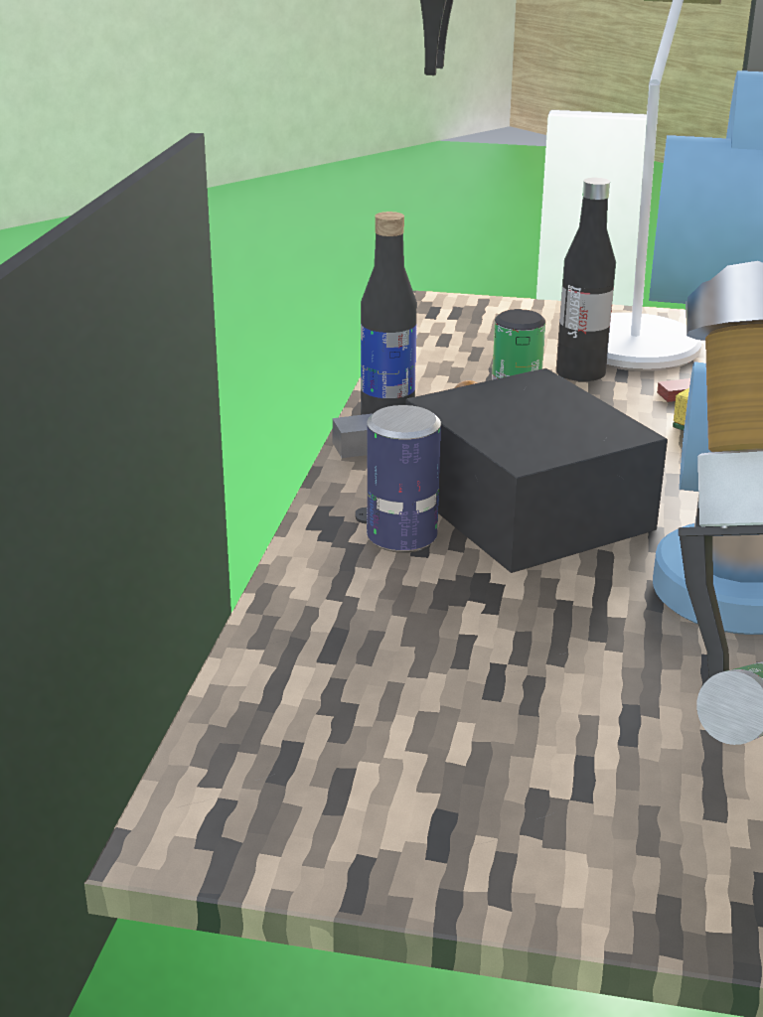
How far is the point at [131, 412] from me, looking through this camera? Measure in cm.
165
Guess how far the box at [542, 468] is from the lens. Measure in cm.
115
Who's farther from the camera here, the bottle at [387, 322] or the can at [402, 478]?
bottle
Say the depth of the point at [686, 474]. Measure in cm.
106
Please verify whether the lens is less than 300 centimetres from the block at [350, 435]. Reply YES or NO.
YES
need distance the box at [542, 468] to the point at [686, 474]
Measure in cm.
14
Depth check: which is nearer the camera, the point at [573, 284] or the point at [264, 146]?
point at [573, 284]
